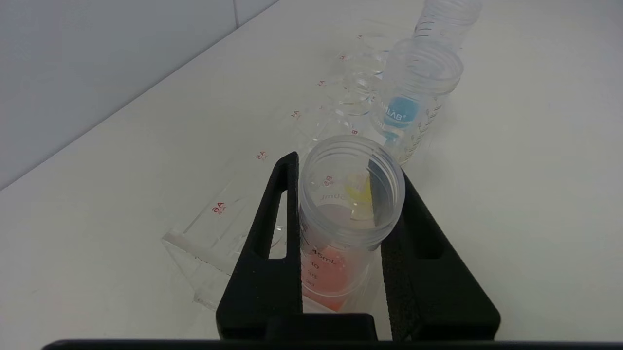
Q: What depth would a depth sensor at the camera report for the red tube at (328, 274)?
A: Relative to the camera, the red tube at (328, 274) sits at a depth of 112 millimeters.
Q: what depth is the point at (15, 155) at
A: The point at (15, 155) sits 229 millimeters from the camera.
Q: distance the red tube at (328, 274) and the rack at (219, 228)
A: Straight-line distance, the red tube at (328, 274) to the rack at (219, 228): 122 millimeters.
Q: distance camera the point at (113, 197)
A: Seen from the camera, the point at (113, 197) lies at a depth of 227 millimeters.
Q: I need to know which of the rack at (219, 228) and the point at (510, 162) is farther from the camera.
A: Of the two, the rack at (219, 228) and the point at (510, 162), the farther is the point at (510, 162).
